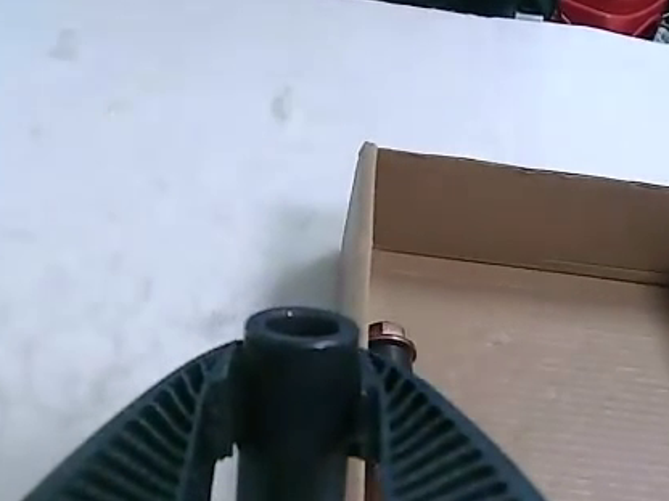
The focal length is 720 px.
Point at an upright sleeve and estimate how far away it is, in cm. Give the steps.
Location: (295, 427)
Endpoints: (232, 427), (357, 427)
Size in the image = 357 - 232 = 125 px
Real size ~ 2.1 cm
Distance = focal length * real size / size in the image = 720 * 2.1 / 125 = 12.1 cm
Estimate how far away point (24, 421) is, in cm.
21.7
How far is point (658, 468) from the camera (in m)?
0.23
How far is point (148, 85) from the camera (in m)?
0.34
